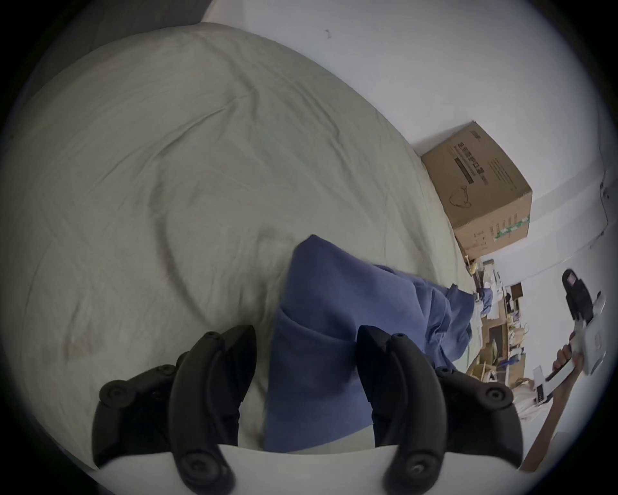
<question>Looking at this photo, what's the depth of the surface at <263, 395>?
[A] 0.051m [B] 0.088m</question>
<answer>[B]</answer>
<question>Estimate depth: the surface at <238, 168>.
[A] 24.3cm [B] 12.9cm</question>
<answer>[B]</answer>
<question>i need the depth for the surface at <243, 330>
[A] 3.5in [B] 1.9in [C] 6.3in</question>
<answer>[A]</answer>
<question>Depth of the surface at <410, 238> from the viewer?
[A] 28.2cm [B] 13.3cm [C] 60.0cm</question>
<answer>[A]</answer>
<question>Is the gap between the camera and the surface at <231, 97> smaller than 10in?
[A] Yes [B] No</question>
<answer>[A]</answer>
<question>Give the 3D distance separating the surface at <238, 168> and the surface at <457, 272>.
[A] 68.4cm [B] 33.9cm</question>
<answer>[A]</answer>
